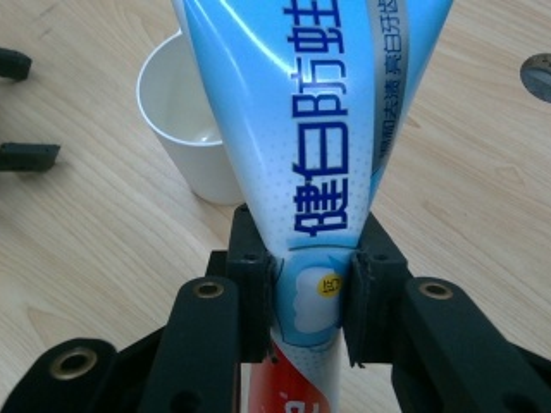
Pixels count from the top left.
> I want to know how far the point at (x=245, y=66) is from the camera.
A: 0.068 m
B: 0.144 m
A
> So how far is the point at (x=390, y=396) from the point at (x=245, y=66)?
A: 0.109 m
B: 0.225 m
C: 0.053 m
B
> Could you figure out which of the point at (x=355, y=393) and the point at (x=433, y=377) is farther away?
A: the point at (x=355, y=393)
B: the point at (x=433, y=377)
A
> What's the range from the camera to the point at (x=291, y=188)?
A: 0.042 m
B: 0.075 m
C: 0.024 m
B
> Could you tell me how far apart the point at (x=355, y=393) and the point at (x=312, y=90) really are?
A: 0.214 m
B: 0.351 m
A
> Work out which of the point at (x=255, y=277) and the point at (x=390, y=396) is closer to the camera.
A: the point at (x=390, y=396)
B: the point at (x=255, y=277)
B
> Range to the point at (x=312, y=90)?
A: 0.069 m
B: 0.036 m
A
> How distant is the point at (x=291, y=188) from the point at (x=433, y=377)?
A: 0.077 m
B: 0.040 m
B
